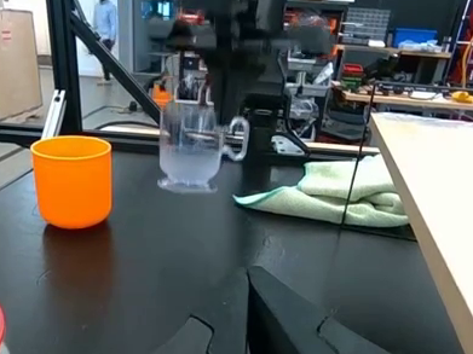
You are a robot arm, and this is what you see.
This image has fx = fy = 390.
tcp to the light green cloth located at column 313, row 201 along the approach axis, how far
a: 64 millimeters
b: 398 millimeters
c: 118 millimeters
d: 217 millimeters
=> b: 398 millimeters
Which way should I jog the tool to line it up with the orange handled mug, left or right?
a: left
b: right
=> a: left
how much further does the gripper need to advance to be level with the orange handled mug
a: 172 millimeters
b: 314 millimeters
=> b: 314 millimeters
Which side of the fingers is the light green cloth on, and how far over?
a: left: 130 millimeters
b: right: 130 millimeters
=> b: right: 130 millimeters
